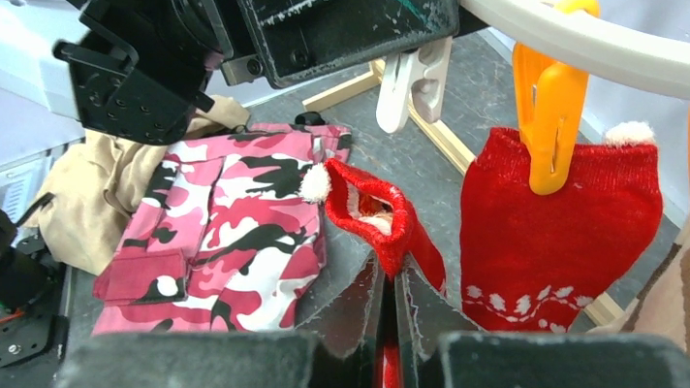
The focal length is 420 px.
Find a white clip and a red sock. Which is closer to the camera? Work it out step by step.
White clip: at (416, 70), depth ≈ 14.4 cm
Red sock: at (549, 246), depth ≈ 18.2 cm
Compare the depths: 14.4 < 18.2
Closer to the camera: white clip
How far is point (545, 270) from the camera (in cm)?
19.3
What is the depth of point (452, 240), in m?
0.501
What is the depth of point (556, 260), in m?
0.188
